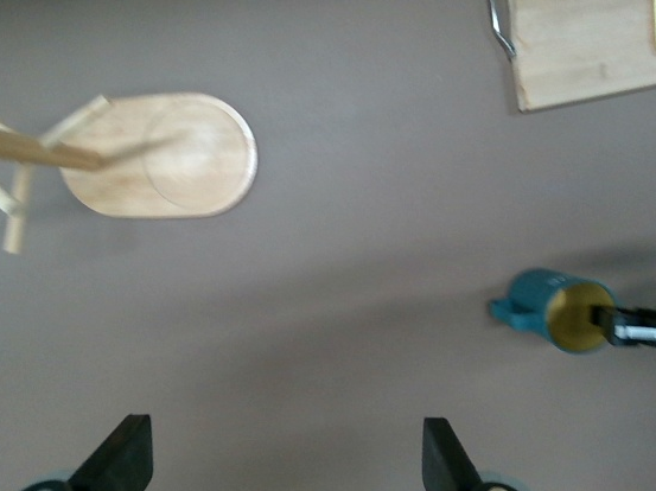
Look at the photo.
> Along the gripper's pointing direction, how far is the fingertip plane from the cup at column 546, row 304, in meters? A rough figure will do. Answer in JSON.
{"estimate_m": 0.31}
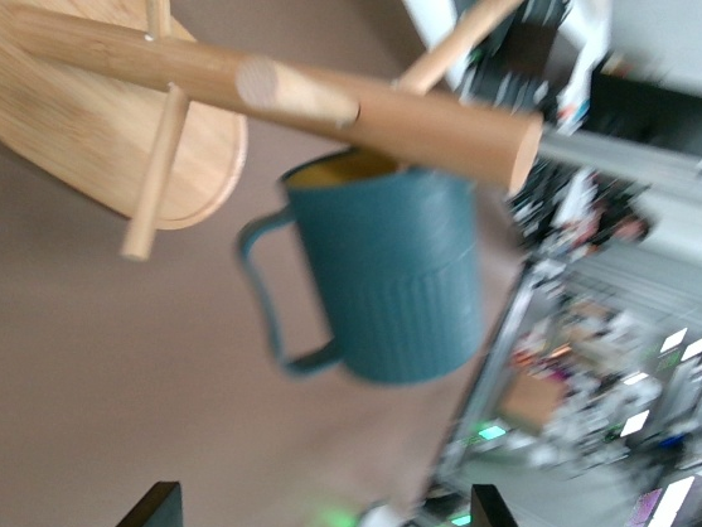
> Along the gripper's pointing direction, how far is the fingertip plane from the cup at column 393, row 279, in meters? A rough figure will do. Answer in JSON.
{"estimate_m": 0.04}
